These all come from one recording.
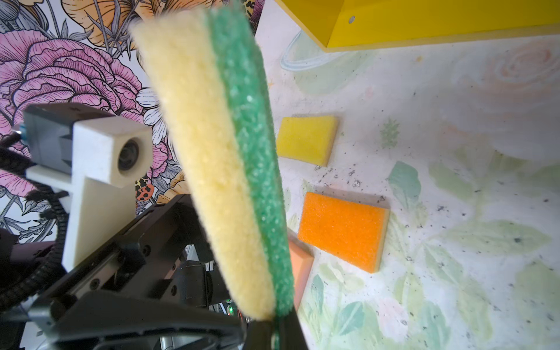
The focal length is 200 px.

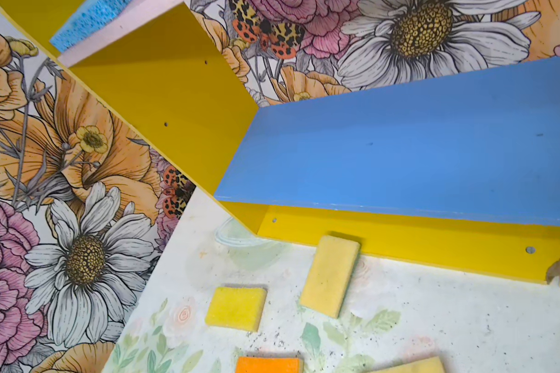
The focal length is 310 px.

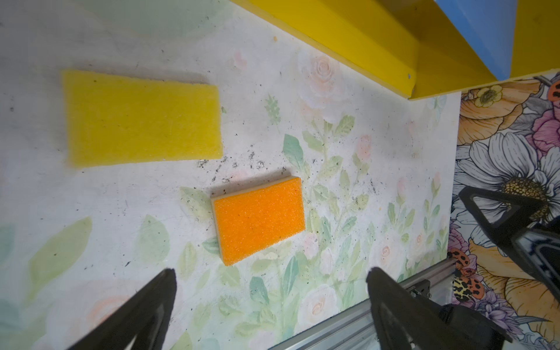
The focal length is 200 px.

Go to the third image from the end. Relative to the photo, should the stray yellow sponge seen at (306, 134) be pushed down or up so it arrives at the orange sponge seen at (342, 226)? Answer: down
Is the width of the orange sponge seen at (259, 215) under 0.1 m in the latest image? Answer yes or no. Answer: yes
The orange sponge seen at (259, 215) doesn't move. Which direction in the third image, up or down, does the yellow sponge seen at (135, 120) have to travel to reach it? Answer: down
